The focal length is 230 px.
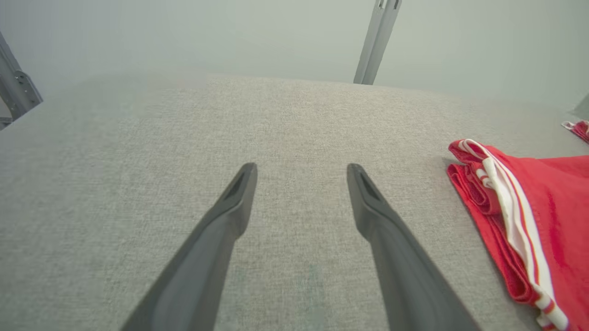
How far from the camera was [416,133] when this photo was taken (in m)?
0.283

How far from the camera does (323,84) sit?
0.396 metres

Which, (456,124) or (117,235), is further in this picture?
(456,124)

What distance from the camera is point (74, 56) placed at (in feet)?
1.932

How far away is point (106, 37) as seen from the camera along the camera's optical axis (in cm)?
57.3

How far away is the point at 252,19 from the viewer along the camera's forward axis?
23.31 inches

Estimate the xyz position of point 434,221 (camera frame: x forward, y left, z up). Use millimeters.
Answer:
(187, -117, -55)

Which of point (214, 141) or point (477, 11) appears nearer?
point (214, 141)

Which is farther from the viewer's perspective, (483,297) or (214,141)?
(214,141)

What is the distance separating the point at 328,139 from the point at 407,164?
0.286 ft

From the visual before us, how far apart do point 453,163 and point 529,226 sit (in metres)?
0.093

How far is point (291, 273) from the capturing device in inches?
5.81

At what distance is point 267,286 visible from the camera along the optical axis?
140mm

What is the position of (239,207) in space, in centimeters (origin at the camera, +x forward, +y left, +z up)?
(8.0, 2.0, -1.8)

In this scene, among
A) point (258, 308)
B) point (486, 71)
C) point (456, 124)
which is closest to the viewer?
point (258, 308)

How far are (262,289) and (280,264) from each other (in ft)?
0.061

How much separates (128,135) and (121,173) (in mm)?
59

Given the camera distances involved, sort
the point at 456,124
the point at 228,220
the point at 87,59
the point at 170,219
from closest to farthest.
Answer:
the point at 228,220 → the point at 170,219 → the point at 456,124 → the point at 87,59

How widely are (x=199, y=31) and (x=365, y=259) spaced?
2.208ft

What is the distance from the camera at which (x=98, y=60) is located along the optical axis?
1.990 ft

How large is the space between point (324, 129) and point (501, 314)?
0.216 meters

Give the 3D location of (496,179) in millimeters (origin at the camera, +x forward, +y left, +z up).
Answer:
(186, -172, -19)

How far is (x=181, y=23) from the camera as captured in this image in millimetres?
577
